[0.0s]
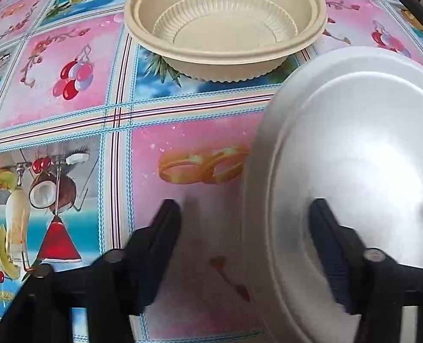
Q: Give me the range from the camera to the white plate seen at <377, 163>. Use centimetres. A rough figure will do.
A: 13 cm
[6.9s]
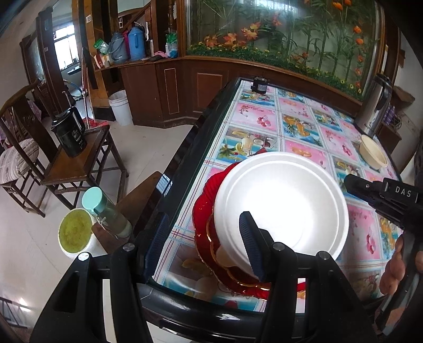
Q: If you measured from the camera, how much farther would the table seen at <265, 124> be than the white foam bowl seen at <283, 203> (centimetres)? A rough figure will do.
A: 22 cm
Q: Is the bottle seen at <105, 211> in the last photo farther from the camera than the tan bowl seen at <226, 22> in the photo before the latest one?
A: yes
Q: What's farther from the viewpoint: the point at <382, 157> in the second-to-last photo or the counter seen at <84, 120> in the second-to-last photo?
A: the counter seen at <84, 120> in the second-to-last photo
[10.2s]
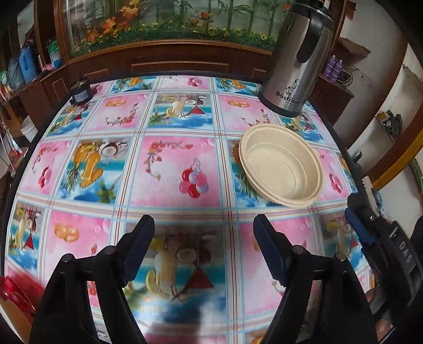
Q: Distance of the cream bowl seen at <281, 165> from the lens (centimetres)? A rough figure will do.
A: 26 cm
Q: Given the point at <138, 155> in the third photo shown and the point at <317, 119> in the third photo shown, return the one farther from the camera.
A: the point at <317, 119> in the third photo shown
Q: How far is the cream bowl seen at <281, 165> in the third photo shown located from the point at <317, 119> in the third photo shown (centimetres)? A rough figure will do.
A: 27 cm
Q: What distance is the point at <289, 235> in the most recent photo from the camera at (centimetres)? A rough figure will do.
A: 19 cm
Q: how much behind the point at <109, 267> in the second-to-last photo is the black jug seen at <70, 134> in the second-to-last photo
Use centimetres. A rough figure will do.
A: 56 cm
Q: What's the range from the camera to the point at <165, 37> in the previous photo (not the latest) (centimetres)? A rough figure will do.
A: 104 cm
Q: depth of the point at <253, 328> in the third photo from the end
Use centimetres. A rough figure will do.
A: 12 cm
